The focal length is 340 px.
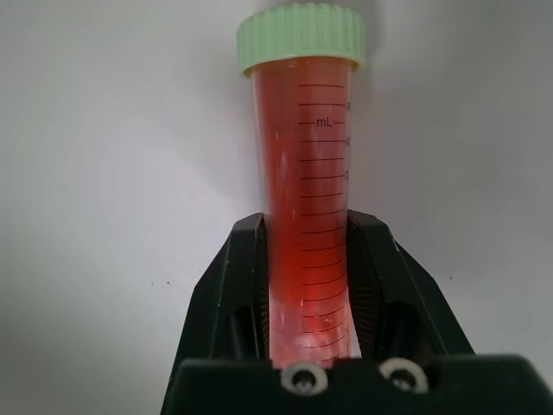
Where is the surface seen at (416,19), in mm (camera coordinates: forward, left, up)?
(95, -40, 53)

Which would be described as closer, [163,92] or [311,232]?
[311,232]

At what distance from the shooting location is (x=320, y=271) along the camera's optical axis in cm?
8.9

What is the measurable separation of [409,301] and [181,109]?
87 mm

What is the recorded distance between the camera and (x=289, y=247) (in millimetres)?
88

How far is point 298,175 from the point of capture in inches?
3.19

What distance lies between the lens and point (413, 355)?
0.06 metres

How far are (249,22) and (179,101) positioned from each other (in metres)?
0.04

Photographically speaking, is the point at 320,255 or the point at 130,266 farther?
the point at 130,266

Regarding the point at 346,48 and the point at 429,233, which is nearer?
the point at 346,48

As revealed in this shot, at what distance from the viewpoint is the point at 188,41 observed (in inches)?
4.09

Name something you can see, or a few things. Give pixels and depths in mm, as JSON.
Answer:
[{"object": "red tube", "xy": [304, 185], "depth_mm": 81}]

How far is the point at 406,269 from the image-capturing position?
0.07 m

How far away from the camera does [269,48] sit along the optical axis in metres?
0.07

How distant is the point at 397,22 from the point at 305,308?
8.4 cm

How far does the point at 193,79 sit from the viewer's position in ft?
0.35

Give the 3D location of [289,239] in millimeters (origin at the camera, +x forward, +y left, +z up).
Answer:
(87, -4, -8)

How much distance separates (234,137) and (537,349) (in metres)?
0.12
